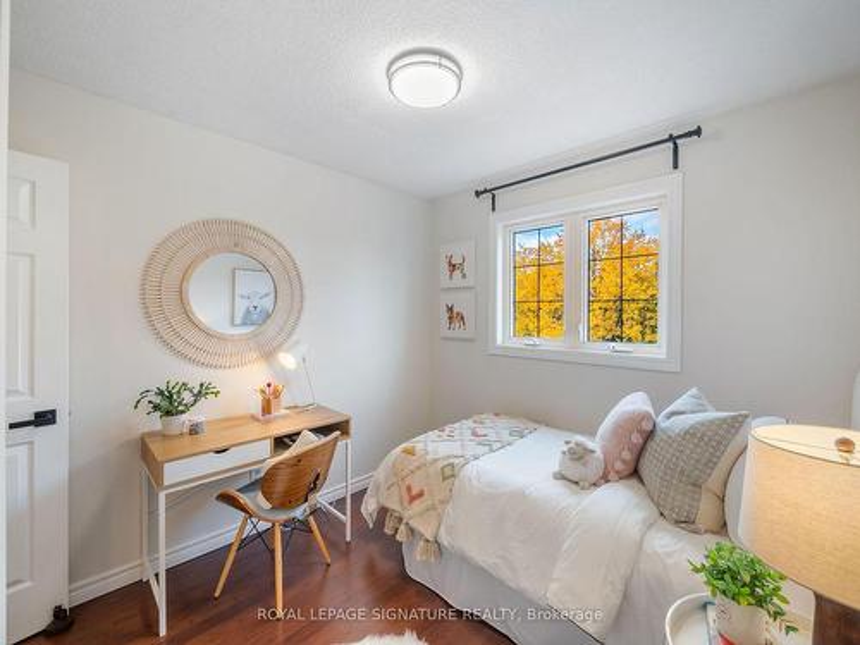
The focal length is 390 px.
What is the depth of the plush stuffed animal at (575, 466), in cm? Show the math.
Endpoints: (558, 455), (604, 470)
Actual size ≈ 21.2 cm
Size in pixels = √((604 − 558)² + (470 − 455)²) = 48 px
Distance from the camera = focal length × actual size / size in pixels = 390 × 21.2 / 48 = 172.2 cm
